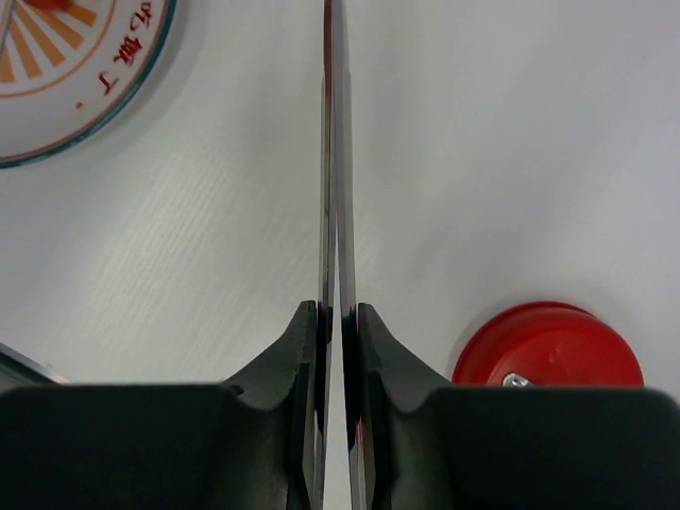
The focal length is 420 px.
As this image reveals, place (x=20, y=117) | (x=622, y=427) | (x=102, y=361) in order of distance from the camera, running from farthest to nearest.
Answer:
(x=102, y=361), (x=20, y=117), (x=622, y=427)

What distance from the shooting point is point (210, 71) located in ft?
0.71

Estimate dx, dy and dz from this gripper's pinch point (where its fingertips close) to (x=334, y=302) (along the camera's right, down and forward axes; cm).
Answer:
(-0.4, 0.4, 8.3)

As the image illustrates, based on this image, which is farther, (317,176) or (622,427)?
(317,176)

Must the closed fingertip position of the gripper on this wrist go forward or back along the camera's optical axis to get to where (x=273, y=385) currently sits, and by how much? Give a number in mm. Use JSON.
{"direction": "back", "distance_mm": 71}

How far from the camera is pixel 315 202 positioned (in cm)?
22.7

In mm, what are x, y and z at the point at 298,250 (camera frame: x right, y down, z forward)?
(-25, -5, 229)

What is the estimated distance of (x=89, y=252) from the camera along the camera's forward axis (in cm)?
22.1

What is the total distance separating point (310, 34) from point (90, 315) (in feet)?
0.63

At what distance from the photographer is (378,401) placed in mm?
67

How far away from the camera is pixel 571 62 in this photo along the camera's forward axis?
0.23m

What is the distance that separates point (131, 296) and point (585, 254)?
0.26 meters

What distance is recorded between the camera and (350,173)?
22.7cm

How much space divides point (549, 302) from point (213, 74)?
0.23 meters

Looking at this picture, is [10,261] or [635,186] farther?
[635,186]

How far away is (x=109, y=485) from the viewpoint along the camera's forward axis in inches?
1.16

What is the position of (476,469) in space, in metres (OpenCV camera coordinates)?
(0.010, 0.015, 0.030)

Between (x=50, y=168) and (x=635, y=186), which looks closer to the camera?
(x=50, y=168)

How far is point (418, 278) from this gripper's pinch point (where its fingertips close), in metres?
0.10

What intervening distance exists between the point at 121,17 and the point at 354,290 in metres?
0.18

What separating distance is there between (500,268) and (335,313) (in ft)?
0.32

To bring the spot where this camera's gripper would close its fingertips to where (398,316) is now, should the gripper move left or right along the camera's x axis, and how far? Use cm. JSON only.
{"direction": "right", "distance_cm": 3.3}

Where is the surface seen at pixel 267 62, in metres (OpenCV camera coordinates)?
(-0.041, -0.104, 0.218)

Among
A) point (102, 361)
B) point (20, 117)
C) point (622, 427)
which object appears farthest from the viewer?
point (102, 361)

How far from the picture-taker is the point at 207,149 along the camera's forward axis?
0.722 feet

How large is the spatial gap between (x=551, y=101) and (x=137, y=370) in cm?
27.6

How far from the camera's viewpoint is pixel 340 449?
0.795 ft
